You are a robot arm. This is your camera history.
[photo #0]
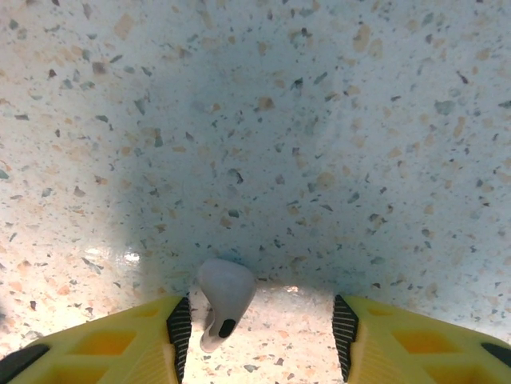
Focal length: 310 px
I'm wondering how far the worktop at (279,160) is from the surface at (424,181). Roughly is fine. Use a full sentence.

The real-world distance between the surface at (424,181) and the worktop at (279,160) is approximately 38 mm.

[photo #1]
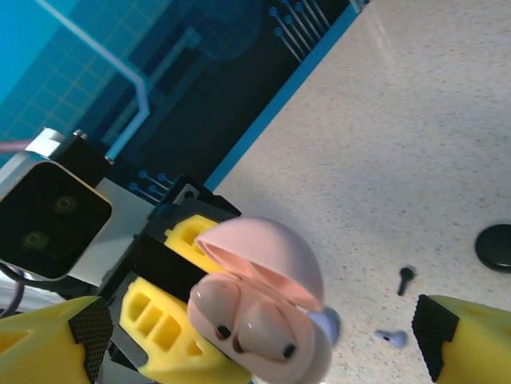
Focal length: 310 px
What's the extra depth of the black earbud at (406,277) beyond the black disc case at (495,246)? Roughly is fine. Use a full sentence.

The depth offset of the black earbud at (406,277) relative to the black disc case at (495,246) is 50 mm.

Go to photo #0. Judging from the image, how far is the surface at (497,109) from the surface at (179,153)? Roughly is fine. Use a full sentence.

Measured point to point, the surface at (497,109) and the surface at (179,153) are 78 mm apart.

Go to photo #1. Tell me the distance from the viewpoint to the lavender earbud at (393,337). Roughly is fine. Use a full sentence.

Relative to the camera, the lavender earbud at (393,337) sits at a depth of 334 mm.

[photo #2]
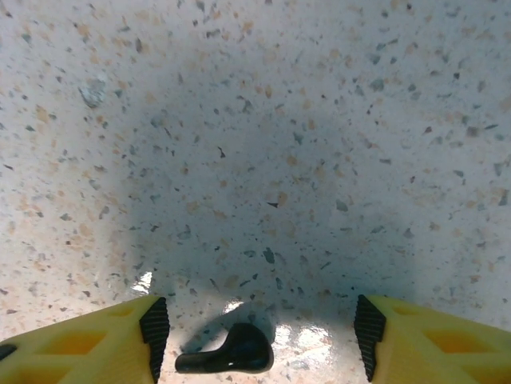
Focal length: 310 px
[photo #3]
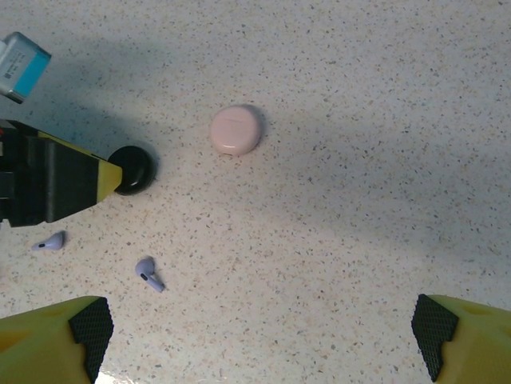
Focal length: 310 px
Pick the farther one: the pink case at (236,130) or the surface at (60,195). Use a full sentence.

Between the pink case at (236,130) and the surface at (60,195), the object deeper in the scene is the pink case at (236,130).

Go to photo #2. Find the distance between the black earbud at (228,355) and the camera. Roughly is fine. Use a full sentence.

The distance between the camera and the black earbud at (228,355) comes out to 92 mm.

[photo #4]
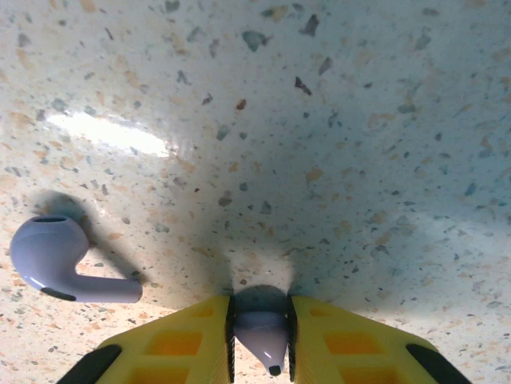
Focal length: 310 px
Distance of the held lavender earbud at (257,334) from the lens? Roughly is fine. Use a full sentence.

The held lavender earbud at (257,334) has a depth from the camera of 85 mm.

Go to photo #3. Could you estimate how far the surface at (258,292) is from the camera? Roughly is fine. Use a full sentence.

The surface at (258,292) sits 271 mm from the camera.

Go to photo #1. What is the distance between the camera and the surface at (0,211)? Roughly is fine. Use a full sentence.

In camera coordinates, the surface at (0,211) has a depth of 116 mm.

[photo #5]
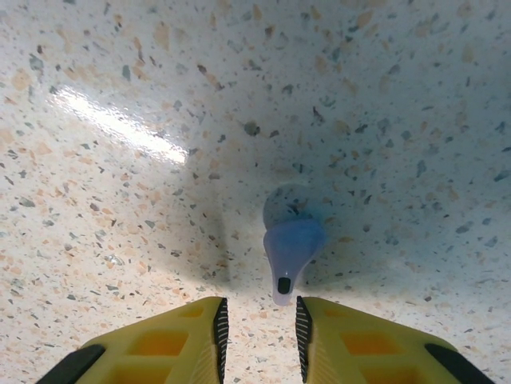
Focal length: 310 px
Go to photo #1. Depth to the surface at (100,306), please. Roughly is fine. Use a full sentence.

Along the camera's viewing axis, the surface at (100,306) is 89 mm out.

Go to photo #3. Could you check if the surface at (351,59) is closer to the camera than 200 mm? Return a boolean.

false

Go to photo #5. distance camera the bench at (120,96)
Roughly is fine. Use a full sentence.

The distance from the camera to the bench at (120,96) is 72 mm.

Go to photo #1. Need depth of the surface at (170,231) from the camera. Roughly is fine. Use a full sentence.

Judging by eye, the surface at (170,231) is 145 mm from the camera.

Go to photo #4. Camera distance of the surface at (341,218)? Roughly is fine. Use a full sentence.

The surface at (341,218) appears at a camera distance of 75 mm.

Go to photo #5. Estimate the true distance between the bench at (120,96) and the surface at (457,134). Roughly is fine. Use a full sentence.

The distance from the bench at (120,96) to the surface at (457,134) is 78 mm.

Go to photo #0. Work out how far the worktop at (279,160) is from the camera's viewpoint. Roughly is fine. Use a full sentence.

From the lens, the worktop at (279,160) is about 80 mm away.

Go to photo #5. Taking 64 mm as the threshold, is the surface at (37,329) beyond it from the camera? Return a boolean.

true

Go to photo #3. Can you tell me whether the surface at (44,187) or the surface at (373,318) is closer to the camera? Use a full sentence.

In the comparison between the surface at (44,187) and the surface at (373,318), the closer to the camera is the surface at (44,187).

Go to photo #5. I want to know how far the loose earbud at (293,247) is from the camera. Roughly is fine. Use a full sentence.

The camera is separated from the loose earbud at (293,247) by 80 mm.

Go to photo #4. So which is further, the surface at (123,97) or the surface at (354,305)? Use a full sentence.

Comparing how far the surface at (123,97) and the surface at (354,305) are from the camera, the farther is the surface at (354,305).

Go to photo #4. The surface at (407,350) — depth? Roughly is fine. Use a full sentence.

From the lens, the surface at (407,350) is about 59 mm away.

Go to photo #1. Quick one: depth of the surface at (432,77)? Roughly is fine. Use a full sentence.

The range from the camera to the surface at (432,77) is 479 mm.

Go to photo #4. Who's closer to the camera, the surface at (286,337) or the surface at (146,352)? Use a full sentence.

Between the surface at (286,337) and the surface at (146,352), the one that comes first in depth is the surface at (146,352).

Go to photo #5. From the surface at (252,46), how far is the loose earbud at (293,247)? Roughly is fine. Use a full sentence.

The estimated distance from the loose earbud at (293,247) to the surface at (252,46) is 48 mm.

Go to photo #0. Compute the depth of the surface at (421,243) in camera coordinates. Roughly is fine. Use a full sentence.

Seen from the camera, the surface at (421,243) lies at a depth of 86 mm.

